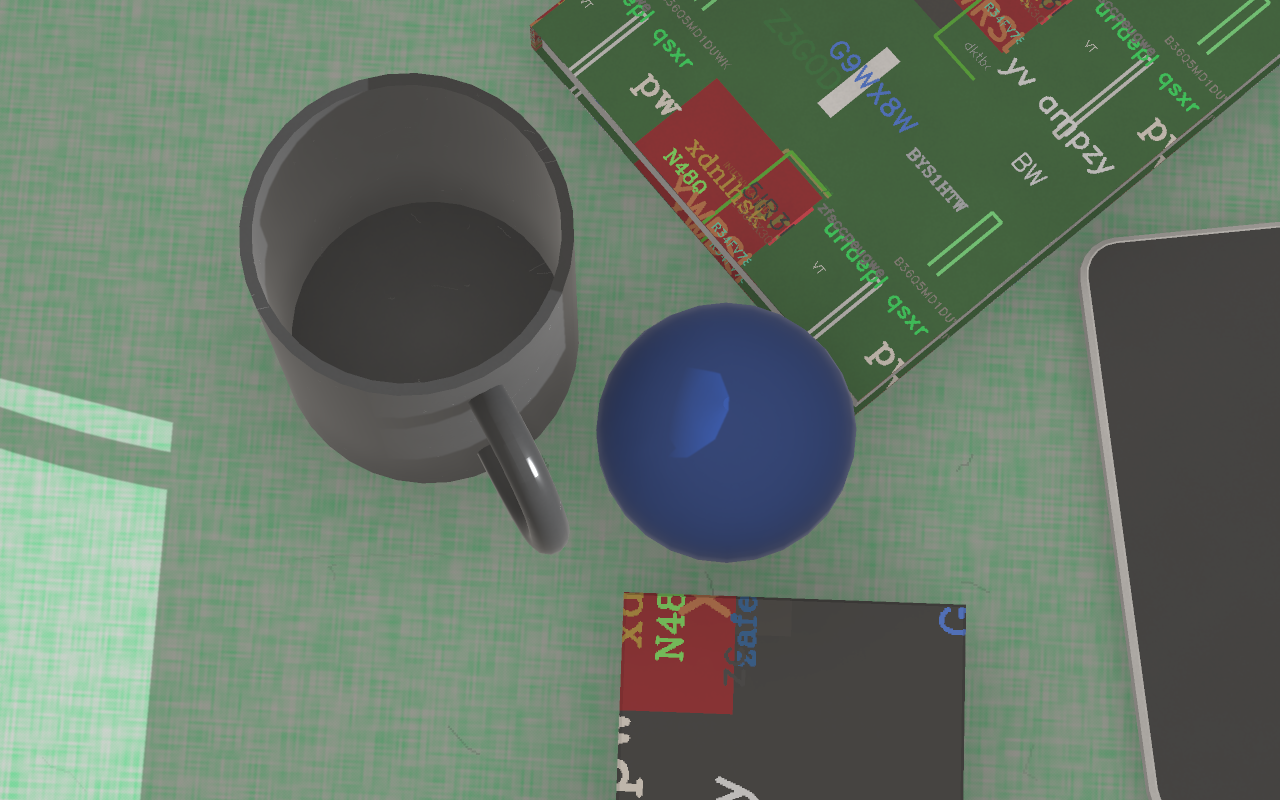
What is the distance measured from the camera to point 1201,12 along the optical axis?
2.926 feet

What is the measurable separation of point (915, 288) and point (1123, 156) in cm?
6.7

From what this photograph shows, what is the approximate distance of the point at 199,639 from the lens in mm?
871

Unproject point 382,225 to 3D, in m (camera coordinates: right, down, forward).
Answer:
(-0.069, -0.047, 0.893)

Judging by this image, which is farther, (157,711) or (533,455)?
(157,711)

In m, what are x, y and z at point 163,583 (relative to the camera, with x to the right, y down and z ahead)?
(-0.126, 0.048, 0.874)

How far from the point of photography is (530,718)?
2.845 ft

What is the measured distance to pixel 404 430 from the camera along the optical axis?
0.817 meters

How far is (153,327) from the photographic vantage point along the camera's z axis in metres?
0.890

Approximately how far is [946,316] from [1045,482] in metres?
0.053

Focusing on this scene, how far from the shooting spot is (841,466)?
836mm

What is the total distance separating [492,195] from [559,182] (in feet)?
0.275

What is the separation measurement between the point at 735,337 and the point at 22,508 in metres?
0.200

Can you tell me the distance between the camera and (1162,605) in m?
0.867

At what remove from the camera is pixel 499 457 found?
793 millimetres

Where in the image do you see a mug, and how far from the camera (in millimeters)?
[420, 284], 889 millimeters
